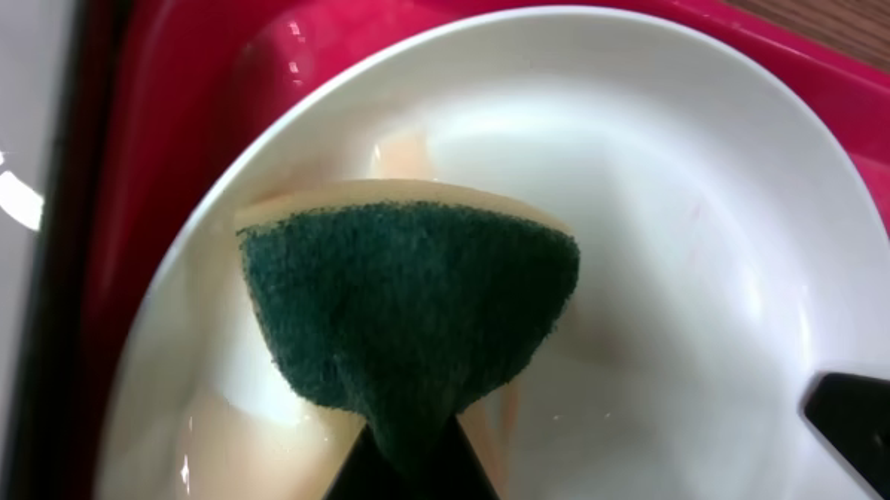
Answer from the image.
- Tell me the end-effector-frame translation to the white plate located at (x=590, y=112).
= right by 4.0 centimeters, then up by 5.6 centimeters, then forward by 4.2 centimeters
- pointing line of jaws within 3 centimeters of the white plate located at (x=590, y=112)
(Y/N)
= N
